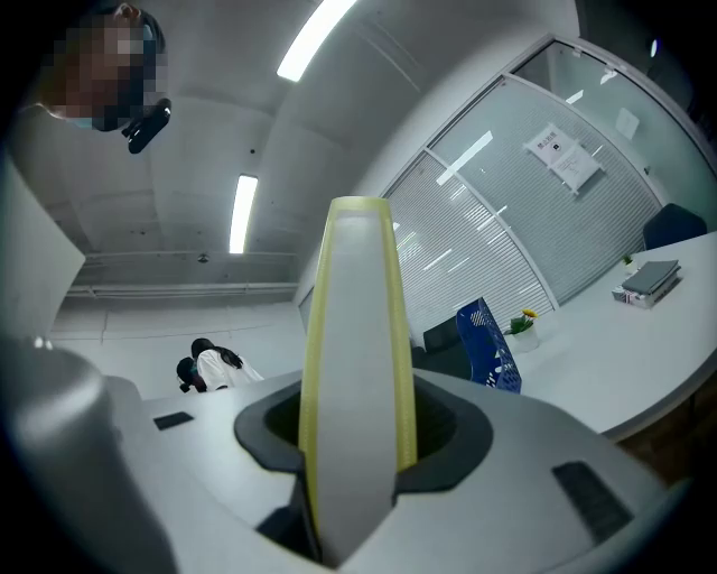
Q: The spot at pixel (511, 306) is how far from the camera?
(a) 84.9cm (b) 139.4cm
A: (a) 84.9cm
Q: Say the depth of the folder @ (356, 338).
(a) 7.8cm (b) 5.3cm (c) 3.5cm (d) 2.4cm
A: (a) 7.8cm
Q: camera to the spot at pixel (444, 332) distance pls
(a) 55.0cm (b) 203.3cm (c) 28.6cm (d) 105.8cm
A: (d) 105.8cm
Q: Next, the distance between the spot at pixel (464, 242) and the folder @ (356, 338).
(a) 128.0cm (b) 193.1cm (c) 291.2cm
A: (a) 128.0cm
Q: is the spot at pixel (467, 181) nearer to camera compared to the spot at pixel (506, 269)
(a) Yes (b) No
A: (b) No
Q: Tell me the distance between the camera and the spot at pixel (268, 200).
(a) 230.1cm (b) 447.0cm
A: (a) 230.1cm
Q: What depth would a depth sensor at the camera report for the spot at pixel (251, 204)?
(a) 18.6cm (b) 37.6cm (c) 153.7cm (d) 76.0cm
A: (c) 153.7cm
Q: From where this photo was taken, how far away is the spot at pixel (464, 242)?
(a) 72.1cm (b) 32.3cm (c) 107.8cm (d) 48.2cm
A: (c) 107.8cm
